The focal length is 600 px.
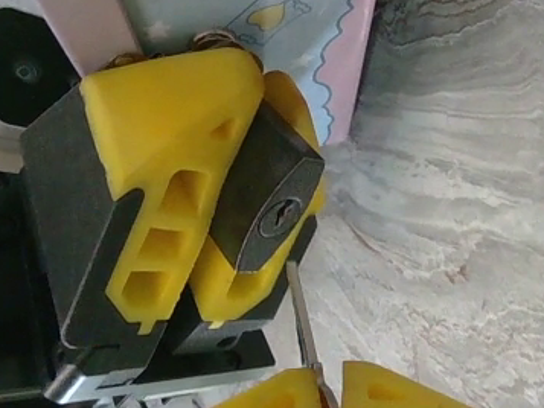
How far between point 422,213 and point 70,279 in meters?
0.12

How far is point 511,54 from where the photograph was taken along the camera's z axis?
0.459ft

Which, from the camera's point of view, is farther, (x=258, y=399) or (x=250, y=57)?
(x=250, y=57)

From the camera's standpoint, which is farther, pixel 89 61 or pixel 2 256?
pixel 2 256

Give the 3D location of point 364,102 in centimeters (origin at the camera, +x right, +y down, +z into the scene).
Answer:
(3.4, -3.7, 21.4)

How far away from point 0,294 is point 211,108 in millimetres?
71

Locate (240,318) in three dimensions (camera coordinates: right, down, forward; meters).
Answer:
(-0.007, 0.027, 0.143)

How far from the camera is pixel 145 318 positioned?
0.407 feet

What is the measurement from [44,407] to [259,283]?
2.19 inches

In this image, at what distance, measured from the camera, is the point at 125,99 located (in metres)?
0.11

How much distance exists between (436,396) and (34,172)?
9.9 centimetres

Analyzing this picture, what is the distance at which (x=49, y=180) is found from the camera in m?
0.13

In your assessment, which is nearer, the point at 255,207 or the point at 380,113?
the point at 255,207

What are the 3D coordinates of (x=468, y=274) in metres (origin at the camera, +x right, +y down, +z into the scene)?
(0.058, 0.021, 0.173)

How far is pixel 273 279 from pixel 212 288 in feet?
0.05

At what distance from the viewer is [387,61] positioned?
7.65 inches

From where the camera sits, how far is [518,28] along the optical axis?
0.14 m

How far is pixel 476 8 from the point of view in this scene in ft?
0.49

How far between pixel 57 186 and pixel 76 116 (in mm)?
15

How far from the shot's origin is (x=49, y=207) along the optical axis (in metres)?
0.13

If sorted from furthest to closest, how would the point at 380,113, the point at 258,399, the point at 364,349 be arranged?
the point at 364,349, the point at 380,113, the point at 258,399

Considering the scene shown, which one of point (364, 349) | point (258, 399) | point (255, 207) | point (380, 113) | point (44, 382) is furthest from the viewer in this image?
point (364, 349)

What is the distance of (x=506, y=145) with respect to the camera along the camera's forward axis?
5.82 inches
